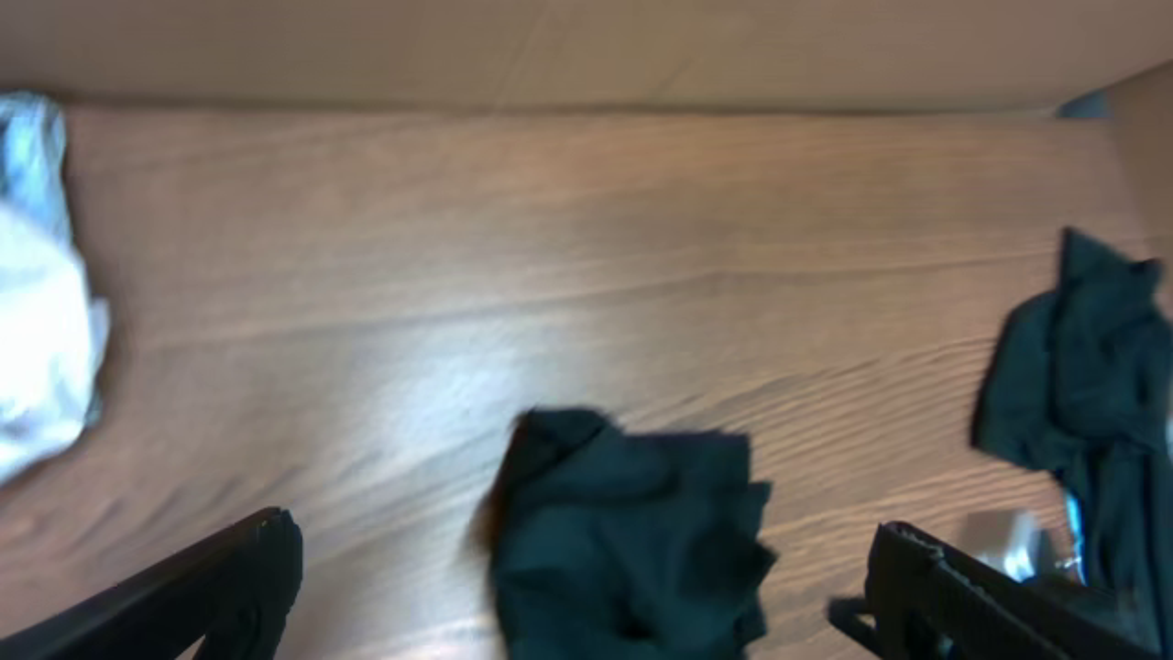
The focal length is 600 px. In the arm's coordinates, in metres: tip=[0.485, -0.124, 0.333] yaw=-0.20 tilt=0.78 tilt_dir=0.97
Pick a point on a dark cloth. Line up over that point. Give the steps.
Dark cloth: pixel (633, 561)
Going straight down, the gripper lands at: (407, 494)
Error right in the picture ≈ 0.156 m
Error up in the picture ≈ -0.046 m
Picture right, in the arm's axes = (cos(yaw), sin(yaw)) = (cos(-0.20), sin(-0.20)) = (0.980, -0.199)
Picture up, in the arm's axes = (-sin(yaw), cos(yaw)) = (0.199, 0.980)
Move = error right × picture right + error up × picture up = 0.156 × (0.980, -0.199) + (-0.046) × (0.199, 0.980) = (0.144, -0.076) m
Goal = tip + move = (0.485, -0.124) + (0.144, -0.076) = (0.629, -0.200) m
Distance to move = √(0.144² + (-0.076)²) = 0.163 m
Lined up before moving (within 0.02 m)? 0.163 ≥ 0.02, so no
